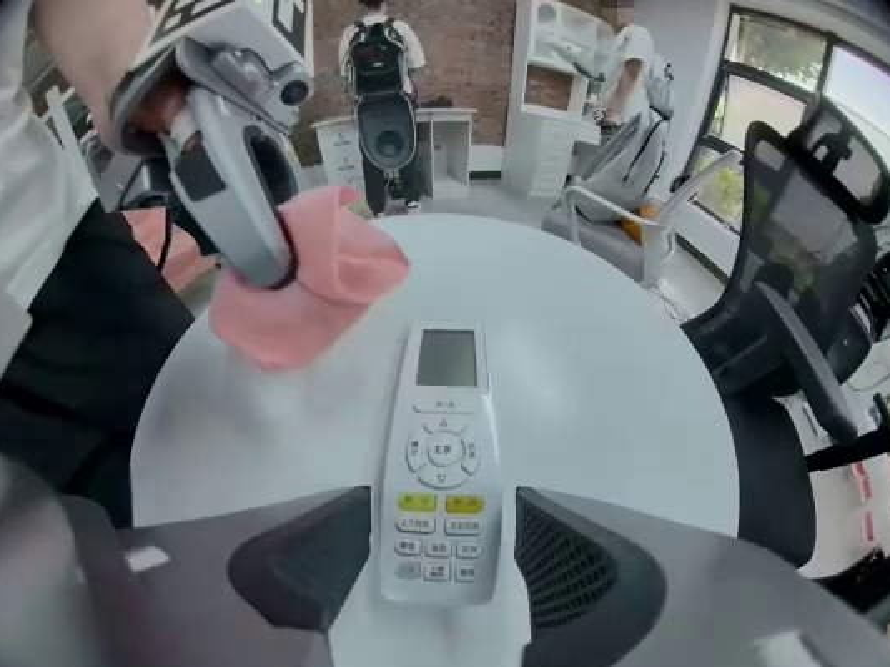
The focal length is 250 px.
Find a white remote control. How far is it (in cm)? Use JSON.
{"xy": [441, 494], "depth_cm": 10.0}
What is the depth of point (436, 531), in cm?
9.2
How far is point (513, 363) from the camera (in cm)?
15.9
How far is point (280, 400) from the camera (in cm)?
14.5
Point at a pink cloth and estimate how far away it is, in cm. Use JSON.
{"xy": [350, 261], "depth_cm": 10.5}
